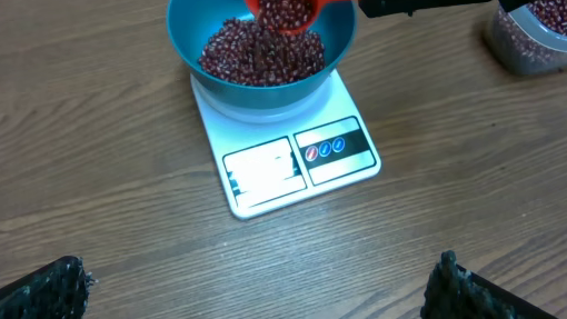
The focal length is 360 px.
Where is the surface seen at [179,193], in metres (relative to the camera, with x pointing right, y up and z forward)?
(-0.102, -0.034, 0.349)

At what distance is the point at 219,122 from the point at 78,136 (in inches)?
6.04

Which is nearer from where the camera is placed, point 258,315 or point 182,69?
point 258,315

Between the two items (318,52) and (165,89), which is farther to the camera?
(165,89)

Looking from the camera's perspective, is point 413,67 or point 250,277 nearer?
point 250,277

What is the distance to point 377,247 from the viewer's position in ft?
1.117

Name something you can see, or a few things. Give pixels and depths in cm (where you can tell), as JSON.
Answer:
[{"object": "bowl", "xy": [179, 29], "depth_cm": 32.5}, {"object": "clear plastic tub", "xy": [557, 22]}, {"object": "scale", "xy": [284, 161], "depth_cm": 34.9}]

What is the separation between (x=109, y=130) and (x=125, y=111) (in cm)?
2.7

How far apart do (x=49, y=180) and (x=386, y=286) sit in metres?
0.337

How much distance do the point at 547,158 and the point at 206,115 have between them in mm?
357

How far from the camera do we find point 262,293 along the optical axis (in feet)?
1.042

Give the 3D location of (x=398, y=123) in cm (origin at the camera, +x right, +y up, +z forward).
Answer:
(12.4, 3.9, 39.6)

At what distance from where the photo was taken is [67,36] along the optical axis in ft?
1.387

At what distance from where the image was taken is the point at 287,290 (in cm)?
32.0

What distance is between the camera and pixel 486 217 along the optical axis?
0.359 metres

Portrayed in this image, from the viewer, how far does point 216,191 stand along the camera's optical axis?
0.352 m

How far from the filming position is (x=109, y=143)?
1.202ft

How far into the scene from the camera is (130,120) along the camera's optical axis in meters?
0.379
